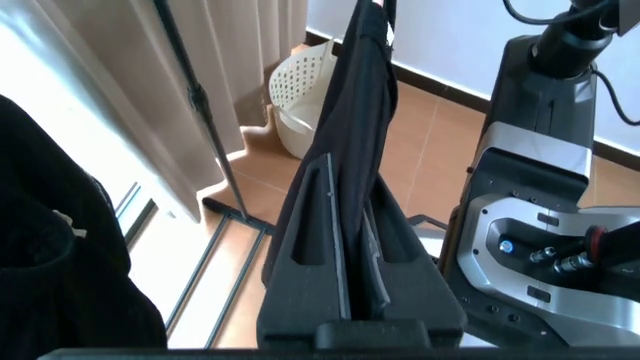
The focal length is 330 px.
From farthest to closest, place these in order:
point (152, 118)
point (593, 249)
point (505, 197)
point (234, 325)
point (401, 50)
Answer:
point (401, 50)
point (234, 325)
point (152, 118)
point (505, 197)
point (593, 249)

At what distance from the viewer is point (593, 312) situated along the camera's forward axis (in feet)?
1.175

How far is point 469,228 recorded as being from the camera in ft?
1.466

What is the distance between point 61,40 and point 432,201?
1349 millimetres

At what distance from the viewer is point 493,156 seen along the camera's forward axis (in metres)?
0.493

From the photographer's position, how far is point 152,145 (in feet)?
2.735

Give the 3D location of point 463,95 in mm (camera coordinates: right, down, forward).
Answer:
(739, -431, 1604)

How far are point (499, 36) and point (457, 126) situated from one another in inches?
17.45

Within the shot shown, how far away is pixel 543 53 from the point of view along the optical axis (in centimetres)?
51.3

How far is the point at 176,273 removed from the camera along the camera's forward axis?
1.234 metres

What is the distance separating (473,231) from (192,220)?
42.73 inches

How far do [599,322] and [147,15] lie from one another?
871 mm

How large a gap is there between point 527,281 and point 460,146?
126.3 centimetres

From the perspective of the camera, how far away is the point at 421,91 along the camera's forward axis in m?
1.682

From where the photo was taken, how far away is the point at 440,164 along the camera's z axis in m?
1.512

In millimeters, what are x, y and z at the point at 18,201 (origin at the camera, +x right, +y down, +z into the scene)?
(-294, 20, 315)

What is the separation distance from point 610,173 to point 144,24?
1996mm

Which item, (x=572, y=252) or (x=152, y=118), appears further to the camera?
(x=152, y=118)

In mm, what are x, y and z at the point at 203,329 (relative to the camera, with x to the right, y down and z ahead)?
(-404, 532, 1148)

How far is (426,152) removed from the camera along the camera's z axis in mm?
1538

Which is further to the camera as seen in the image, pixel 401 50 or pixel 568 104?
pixel 401 50

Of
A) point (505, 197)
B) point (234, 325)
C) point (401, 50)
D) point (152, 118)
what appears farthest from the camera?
point (401, 50)
